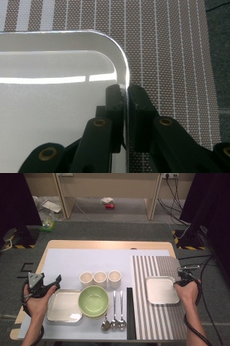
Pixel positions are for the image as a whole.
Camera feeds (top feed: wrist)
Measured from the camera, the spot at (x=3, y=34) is 98 millimeters away.
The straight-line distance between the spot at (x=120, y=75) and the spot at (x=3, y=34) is 81 millimeters.
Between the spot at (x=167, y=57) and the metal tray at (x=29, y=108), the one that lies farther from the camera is the spot at (x=167, y=57).
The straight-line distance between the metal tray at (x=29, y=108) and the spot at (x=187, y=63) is 130 millimeters.
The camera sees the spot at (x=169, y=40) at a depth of 133 millimeters.
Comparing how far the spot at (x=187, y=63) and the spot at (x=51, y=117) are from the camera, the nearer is the spot at (x=51, y=117).
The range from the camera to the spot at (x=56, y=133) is 100 millimeters.
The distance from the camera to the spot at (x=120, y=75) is 106 millimeters.
